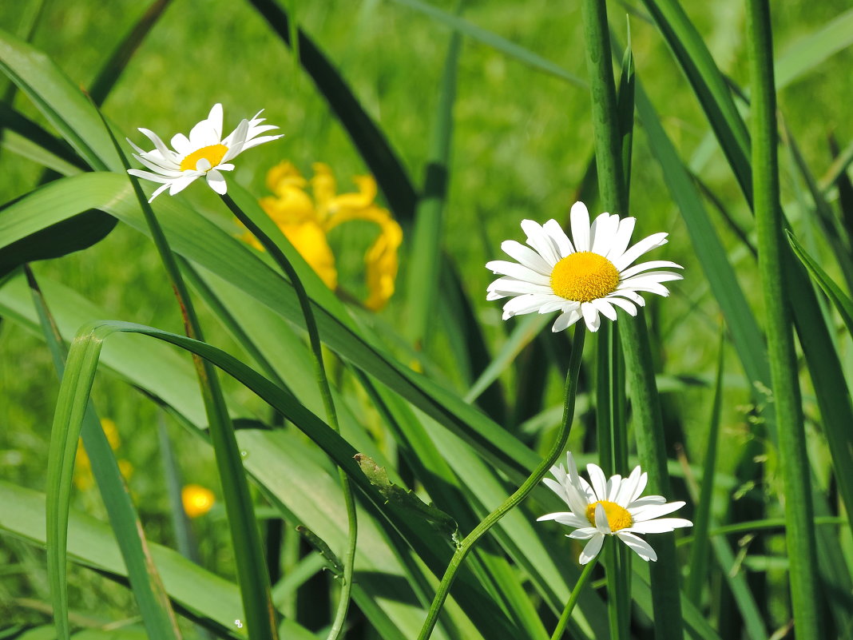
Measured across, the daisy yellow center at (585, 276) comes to 1.9 centimeters.
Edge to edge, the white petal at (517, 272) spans 0.4 centimeters.
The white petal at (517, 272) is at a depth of 36.5 centimeters.
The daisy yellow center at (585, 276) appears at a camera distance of 35.6 centimeters.
